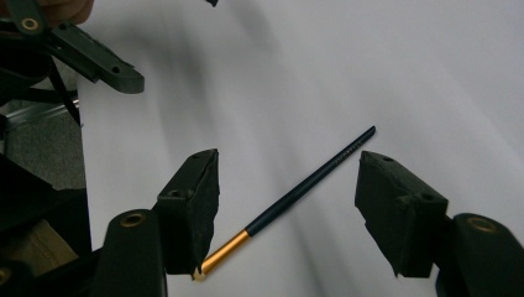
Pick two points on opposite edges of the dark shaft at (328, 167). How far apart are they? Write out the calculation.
Real size ≈ 11.1 cm
Edges: (248, 232), (375, 130)
Size in pixels = √((375 - 248)² + (232 - 130)²) = 163 px
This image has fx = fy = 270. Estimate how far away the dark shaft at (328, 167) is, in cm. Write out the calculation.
Distance = focal length × real size / size in pixels = 270 × 11.1 / 163 = 18.4 cm
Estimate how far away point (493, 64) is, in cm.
19.8
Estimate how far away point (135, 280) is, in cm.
5.0
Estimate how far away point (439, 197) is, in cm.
7.0
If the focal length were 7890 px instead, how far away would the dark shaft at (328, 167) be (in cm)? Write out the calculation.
Distance = focal length × real size / size in pixels = 7890 × 11.1 / 163 = 537.3 cm
